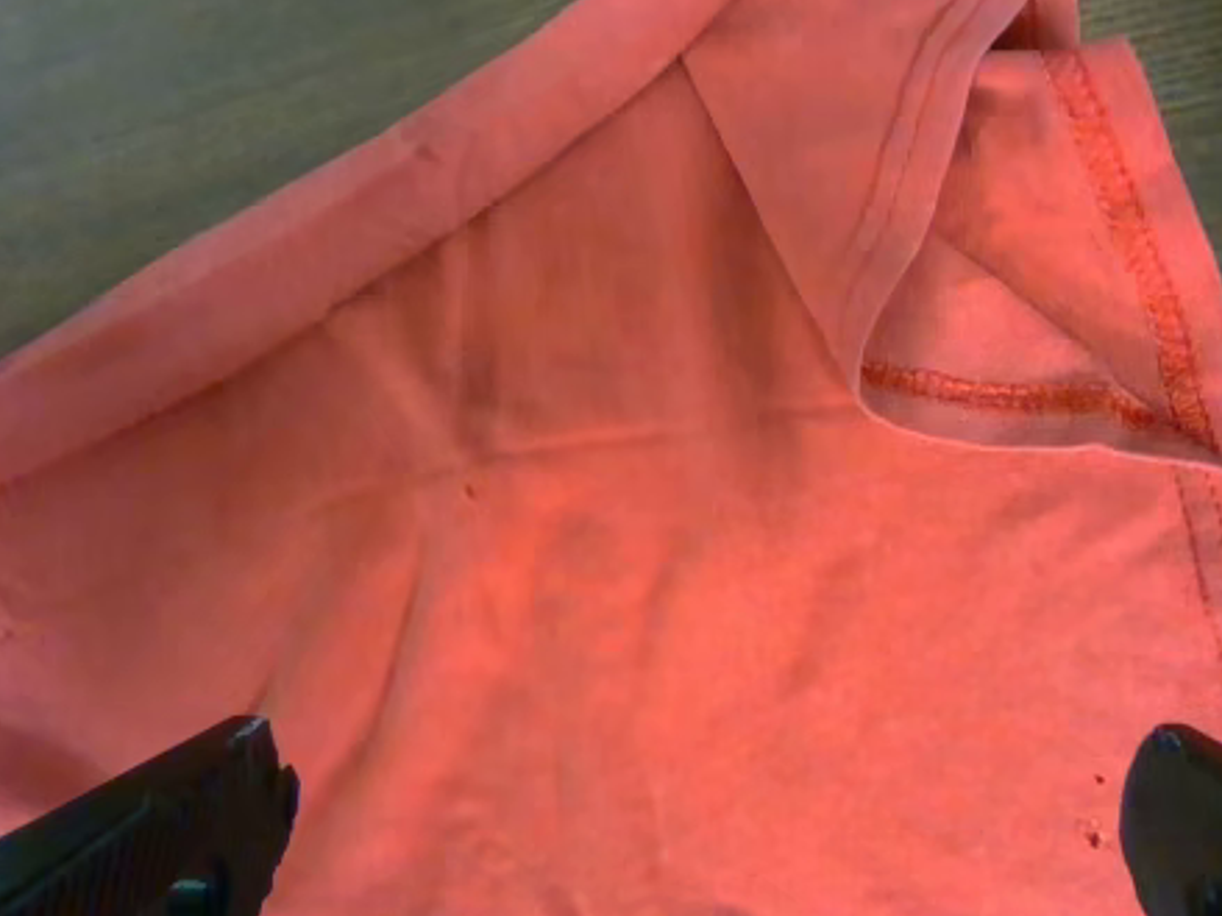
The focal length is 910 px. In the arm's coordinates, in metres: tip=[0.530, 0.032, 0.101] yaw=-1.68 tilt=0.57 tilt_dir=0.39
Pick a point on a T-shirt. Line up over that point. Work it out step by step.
T-shirt: at (652, 463)
Where the gripper would land: (847, 634)
Error right in the image ≈ -0.043 m
Error up in the image ≈ 0.037 m
Image right, in the arm's axes = (cos(yaw), sin(yaw)) = (cos(-1.68), sin(-1.68)) = (-0.109, -0.994)
Image up, in the arm's axes = (-sin(yaw), cos(yaw)) = (0.994, -0.109)
Move = error right × image right + error up × image up = -0.043 × (-0.109, -0.994) + 0.037 × (0.994, -0.109) = (0.041, 0.039) m
Target = tip + move = (0.530, 0.032) + (0.041, 0.039) = (0.571, 0.071) m
Distance to move = √(0.041² + 0.039²) = 0.057 m
Lined up to begin with (within 0.02 m)? 0.057 ≥ 0.02, so no
